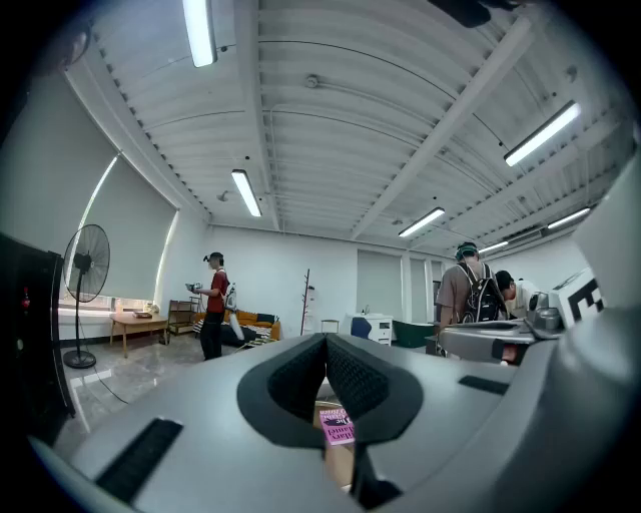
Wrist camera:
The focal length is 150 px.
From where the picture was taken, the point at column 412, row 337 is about 3.0m away.
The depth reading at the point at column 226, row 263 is 3.4m.
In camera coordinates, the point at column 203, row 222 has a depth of 3.3m.
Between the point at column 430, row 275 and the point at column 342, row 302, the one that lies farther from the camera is the point at column 430, row 275.
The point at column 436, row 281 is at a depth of 4.3m.
